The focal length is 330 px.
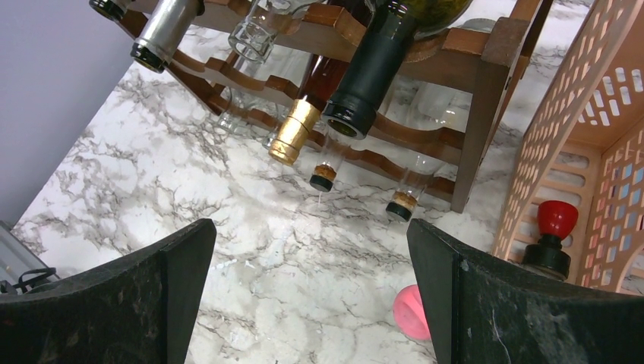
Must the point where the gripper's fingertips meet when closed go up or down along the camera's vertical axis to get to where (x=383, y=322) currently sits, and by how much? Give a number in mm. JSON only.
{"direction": "down", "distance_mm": 141}

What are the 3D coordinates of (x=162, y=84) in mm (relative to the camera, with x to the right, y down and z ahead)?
(-315, -195, 639)

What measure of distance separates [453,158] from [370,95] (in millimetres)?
141

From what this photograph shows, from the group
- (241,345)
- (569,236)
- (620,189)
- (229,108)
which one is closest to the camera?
(620,189)

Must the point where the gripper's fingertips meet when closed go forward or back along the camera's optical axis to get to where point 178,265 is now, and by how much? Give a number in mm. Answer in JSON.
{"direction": "back", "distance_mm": 39}

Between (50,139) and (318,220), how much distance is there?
59.5 cm

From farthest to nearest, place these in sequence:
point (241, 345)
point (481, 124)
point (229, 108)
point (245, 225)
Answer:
point (229, 108) → point (245, 225) → point (241, 345) → point (481, 124)

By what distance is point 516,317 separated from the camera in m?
0.067

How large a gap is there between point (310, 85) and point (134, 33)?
0.246 meters

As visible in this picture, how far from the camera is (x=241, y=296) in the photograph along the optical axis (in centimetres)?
43.8

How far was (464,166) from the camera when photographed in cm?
27.9

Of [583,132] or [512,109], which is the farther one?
[512,109]

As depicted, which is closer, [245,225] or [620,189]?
[620,189]

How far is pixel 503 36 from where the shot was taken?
161 mm

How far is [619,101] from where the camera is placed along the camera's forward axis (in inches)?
11.72

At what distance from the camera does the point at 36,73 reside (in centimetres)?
59.8

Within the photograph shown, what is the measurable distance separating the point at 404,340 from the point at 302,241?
0.560 feet

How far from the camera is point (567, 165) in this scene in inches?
14.73

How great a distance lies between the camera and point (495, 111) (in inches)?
7.73

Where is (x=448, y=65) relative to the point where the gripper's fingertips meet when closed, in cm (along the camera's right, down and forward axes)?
(7.7, -8.7, 4.0)

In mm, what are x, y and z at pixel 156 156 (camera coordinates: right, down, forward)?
(-294, -48, 575)

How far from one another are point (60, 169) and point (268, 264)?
1.646ft

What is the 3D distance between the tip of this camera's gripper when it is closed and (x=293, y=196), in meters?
0.322

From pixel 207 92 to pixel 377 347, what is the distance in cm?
44.2

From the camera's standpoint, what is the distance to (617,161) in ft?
1.069

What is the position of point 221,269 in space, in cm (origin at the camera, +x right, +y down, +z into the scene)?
(-14.3, 12.0, 46.1)

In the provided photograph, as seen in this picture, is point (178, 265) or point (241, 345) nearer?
point (178, 265)
